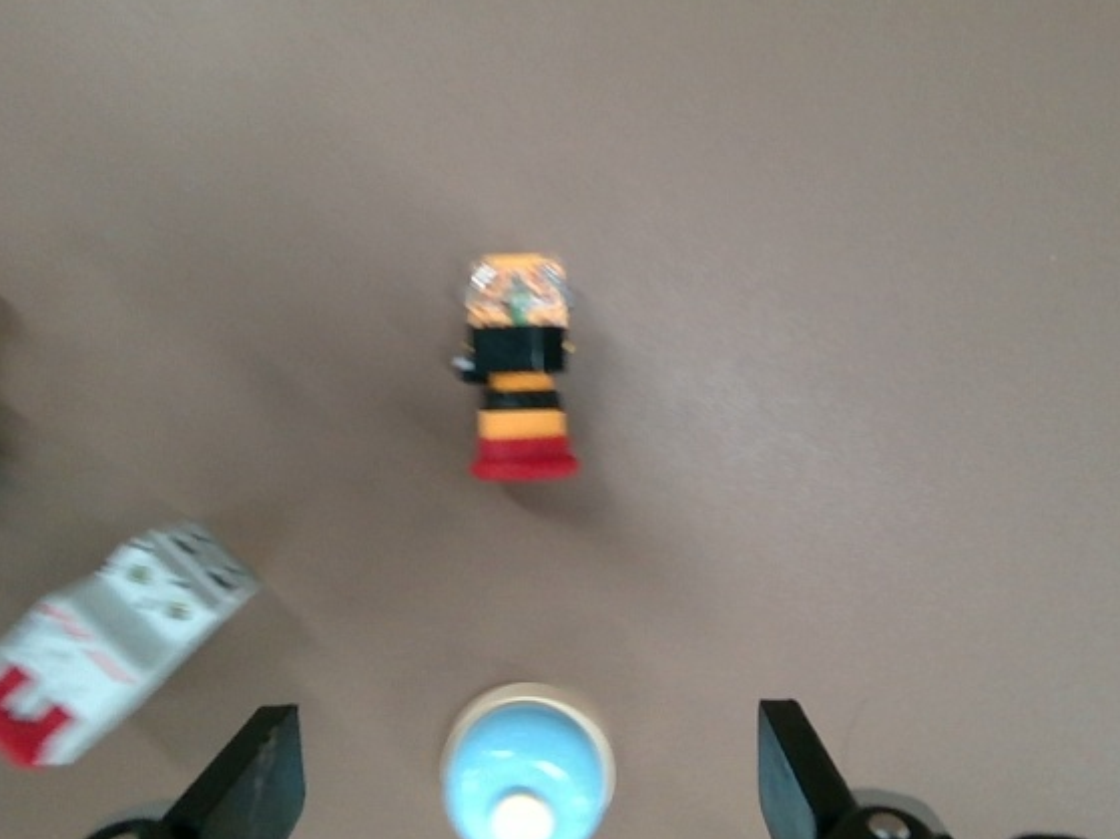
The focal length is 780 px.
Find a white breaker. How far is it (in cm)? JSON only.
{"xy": [101, 641], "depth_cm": 23.7}
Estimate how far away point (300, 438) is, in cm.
29.4
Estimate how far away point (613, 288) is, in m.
0.287
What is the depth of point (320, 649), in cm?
30.2
